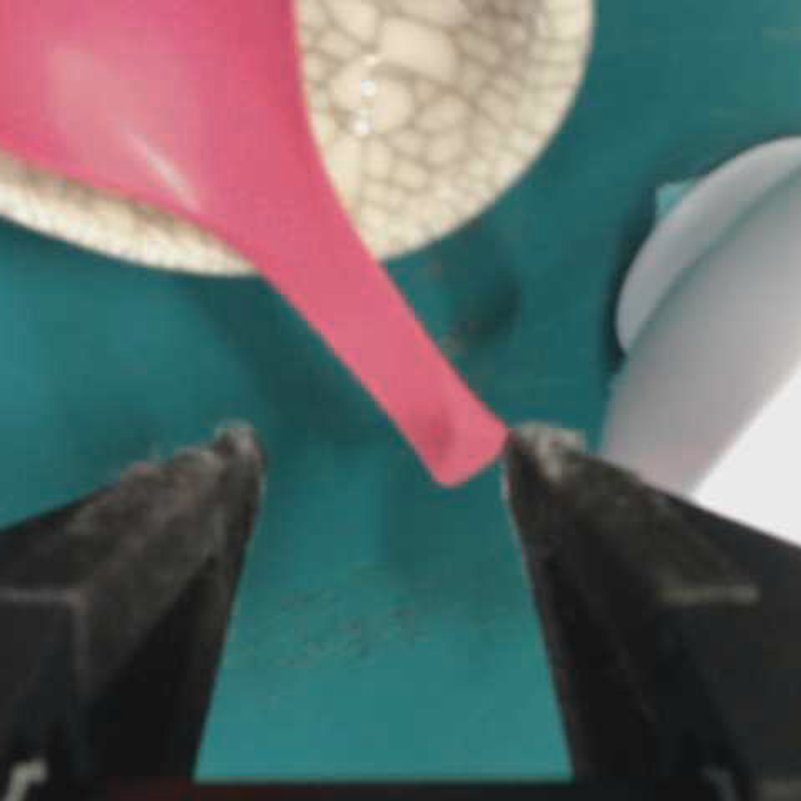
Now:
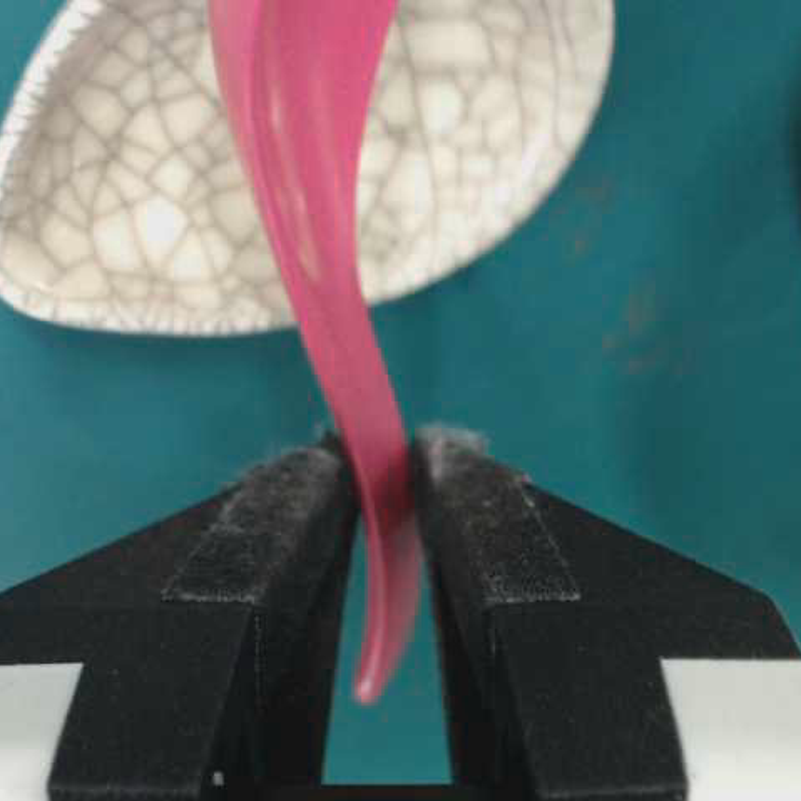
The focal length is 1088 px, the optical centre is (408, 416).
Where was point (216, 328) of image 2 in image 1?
[125, 251]
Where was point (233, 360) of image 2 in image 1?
[84, 281]
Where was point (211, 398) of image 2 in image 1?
[46, 314]
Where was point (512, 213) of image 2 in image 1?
[429, 231]
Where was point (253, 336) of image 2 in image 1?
[113, 264]
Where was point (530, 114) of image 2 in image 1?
[475, 144]
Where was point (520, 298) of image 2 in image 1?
hidden
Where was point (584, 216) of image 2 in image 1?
[445, 244]
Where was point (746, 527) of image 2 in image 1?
[463, 560]
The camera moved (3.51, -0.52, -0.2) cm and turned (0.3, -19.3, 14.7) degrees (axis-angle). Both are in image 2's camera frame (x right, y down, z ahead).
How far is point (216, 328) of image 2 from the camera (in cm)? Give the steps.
In image 1: (125, 251)
Lens distortion: small
Without the rotation = (125, 251) rotated by (-0.3, 19.3, -14.7) degrees = (463, 291)
Disparity in x = 463 - 216 = 247 px
Pixels from centre = 463 - 408 = 55 px
Depth = (focal length * move right - pixels from centre * move ahead) / disparity = (1088 * 3.51 - 55 * (-0.2)) / 247 = (3818.88 - (-11)) / 247 = 3829.88 / 247 = 15.5 cm
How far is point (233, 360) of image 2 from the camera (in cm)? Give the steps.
In image 1: (84, 281)
Lens distortion: small
Without the rotation = (84, 281) rotated by (-0.3, 19.3, -14.7) degrees = (434, 330)
Disparity in x = 434 - 233 = 201 px
Pixels from centre = 434 - 408 = 26 px
Depth = (focal length * move right - pixels from centre * move ahead) / disparity = (1088 * 3.51 - 26 * (-0.2)) / 201 = (3818.88 - (-5.2)) / 201 = 3824.08 / 201 = 19.0 cm
